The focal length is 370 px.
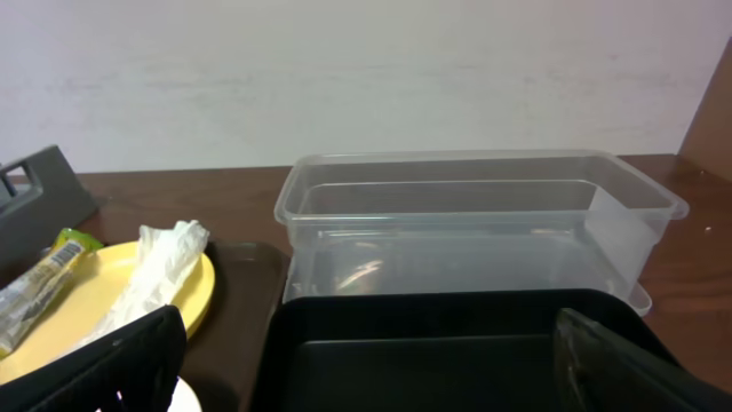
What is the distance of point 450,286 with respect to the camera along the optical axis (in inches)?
13.45

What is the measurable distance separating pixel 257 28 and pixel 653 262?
568 mm

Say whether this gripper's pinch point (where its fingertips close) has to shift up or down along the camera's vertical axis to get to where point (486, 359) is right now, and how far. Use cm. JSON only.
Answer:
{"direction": "down", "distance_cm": 8.6}

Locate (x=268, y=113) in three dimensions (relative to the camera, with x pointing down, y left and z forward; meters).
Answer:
(-0.142, 0.148, 0.583)

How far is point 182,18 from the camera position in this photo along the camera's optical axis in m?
0.52

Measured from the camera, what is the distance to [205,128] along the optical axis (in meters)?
0.59

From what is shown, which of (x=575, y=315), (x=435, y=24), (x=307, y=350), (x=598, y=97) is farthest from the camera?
(x=598, y=97)

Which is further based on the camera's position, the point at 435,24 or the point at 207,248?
the point at 435,24

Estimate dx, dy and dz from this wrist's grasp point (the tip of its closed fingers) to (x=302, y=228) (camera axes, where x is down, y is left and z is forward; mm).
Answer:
(-16, 45, 188)

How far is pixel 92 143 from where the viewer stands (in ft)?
1.97

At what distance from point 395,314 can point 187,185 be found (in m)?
0.42

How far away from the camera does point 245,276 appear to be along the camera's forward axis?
377mm

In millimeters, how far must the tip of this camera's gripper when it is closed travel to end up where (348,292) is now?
256

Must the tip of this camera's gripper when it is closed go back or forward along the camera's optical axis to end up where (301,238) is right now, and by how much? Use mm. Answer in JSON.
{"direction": "forward", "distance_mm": 195}

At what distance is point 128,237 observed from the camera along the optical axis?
450 millimetres

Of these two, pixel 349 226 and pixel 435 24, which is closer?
pixel 349 226

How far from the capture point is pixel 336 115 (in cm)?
58.7

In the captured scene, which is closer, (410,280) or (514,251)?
(514,251)

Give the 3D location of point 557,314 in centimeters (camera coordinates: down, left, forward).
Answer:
(8.9, -15.8, 29.8)

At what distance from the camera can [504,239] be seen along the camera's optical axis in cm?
29.1

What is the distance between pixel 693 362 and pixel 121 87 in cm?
74.0

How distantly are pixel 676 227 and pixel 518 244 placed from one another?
0.962ft

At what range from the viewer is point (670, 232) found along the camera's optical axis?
435 millimetres

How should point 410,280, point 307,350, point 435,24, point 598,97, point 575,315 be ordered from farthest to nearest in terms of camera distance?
1. point 598,97
2. point 435,24
3. point 410,280
4. point 307,350
5. point 575,315

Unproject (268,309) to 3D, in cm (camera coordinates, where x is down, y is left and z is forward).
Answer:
(9.6, 8.5, 33.6)

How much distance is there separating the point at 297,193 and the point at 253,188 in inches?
9.46
